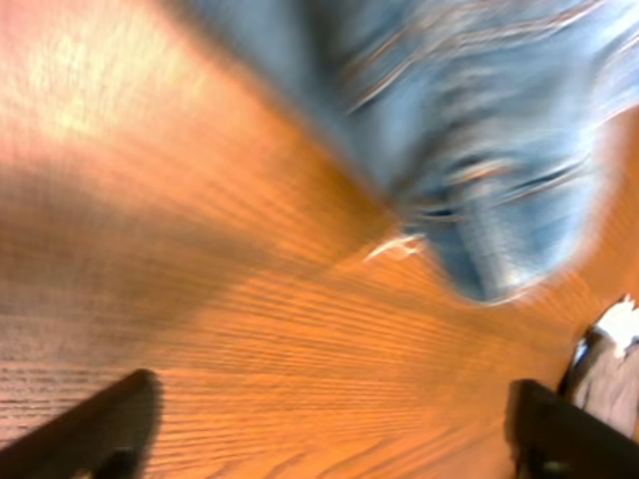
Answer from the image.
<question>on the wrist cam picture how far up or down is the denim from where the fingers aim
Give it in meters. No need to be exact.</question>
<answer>up 0.04 m</answer>
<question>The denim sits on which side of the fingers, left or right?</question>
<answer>right</answer>
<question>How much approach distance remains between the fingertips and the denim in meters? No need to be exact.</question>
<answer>0.06 m</answer>
